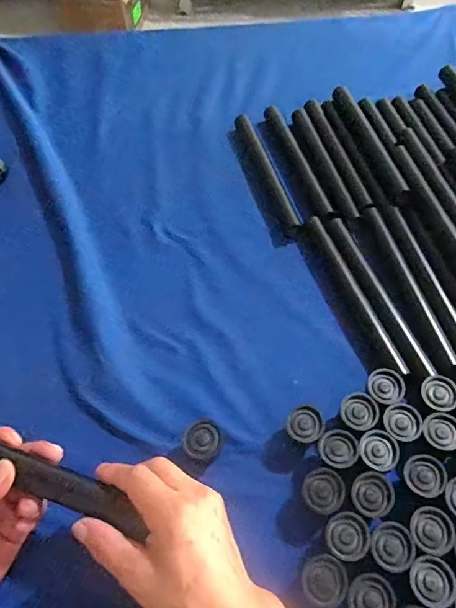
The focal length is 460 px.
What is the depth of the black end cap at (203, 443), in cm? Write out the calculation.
Edge pixels: (204, 418), (204, 463)
True size ≈ 4.1 cm
Apparent size = 463 - 418 = 45 px
Depth = focal length × true size / apparent size = 460 × 4.1 / 45 = 41.9 cm
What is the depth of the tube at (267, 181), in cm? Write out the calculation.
Edge pixels: (239, 115), (297, 238)
True size ≈ 18.2 cm
Apparent size = √((297 - 239)² + (238 - 115)²) = 136 px
Depth = focal length × true size / apparent size = 460 × 18.2 / 136 = 61.6 cm
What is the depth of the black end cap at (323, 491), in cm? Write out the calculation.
Edge pixels: (323, 467), (323, 515)
True size ≈ 4.1 cm
Apparent size = 515 - 467 = 48 px
Depth = focal length × true size / apparent size = 460 × 4.1 / 48 = 39.3 cm
